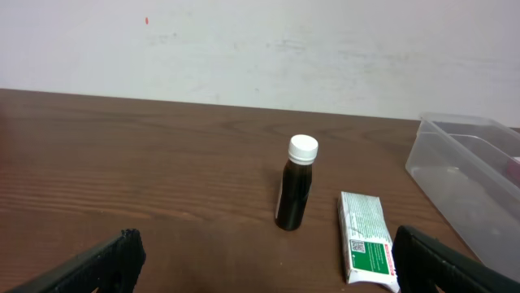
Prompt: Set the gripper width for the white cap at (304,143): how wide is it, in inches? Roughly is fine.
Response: Looks like 1 in.

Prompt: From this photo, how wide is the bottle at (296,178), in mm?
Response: Around 32 mm across.

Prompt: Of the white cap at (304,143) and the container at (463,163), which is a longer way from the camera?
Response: The container is the more distant one.

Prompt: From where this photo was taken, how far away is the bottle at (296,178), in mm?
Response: About 281 mm.

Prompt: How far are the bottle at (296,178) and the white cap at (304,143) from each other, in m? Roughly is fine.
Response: About 0.04 m apart.

